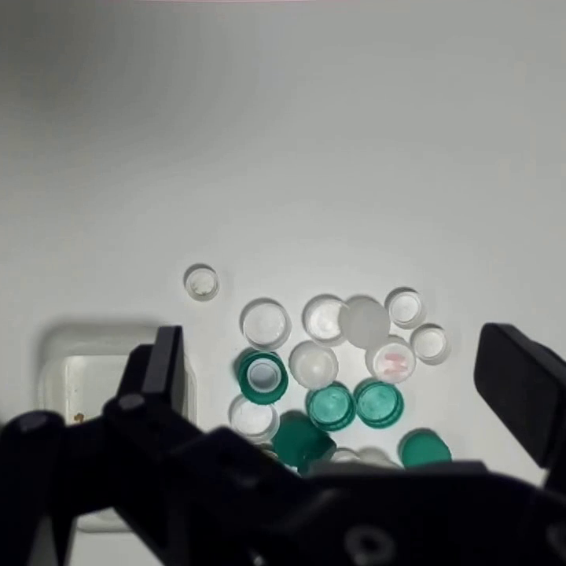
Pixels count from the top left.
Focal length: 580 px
> How far into the scene is the teal cap at x=376, y=394, counting from the camera (centimetres)? Roughly is fine. Digits only.
47
> Is the breadth of the teal cap at x=376, y=394 smaller than 6 cm? Yes or no?
Yes.
